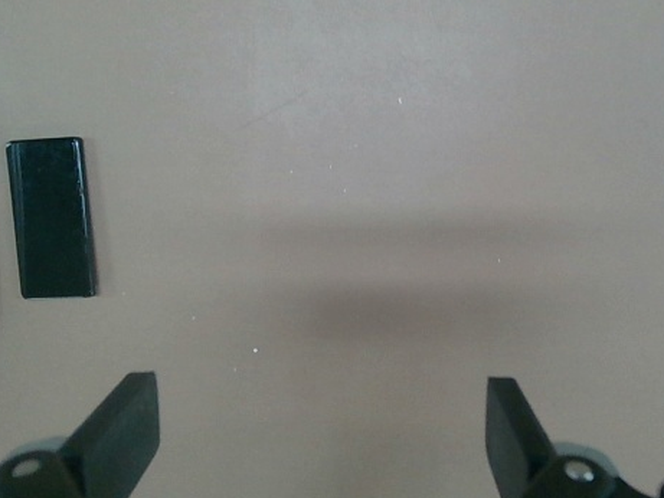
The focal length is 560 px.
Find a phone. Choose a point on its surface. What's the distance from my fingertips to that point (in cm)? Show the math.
Where the fingertips would meet: pixel (328, 389), depth ≈ 16.4 cm
Phone: pixel (49, 192), depth ≈ 53.8 cm
Ahead = object depth - fingertip depth = 53.8 - 16.4 = 37.4 cm
Right of the fingertips ≈ -29.6 cm
Down from the fingertips ≈ -5.4 cm
Straight-line distance = sqrt(ahead^2 + right^2 + down^2) = sqrt(37.4^2 + (-29.6)^2 + (-5.4)^2) = 48.0 cm
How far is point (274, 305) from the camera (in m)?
0.550
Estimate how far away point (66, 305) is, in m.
0.555
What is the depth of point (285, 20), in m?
0.522
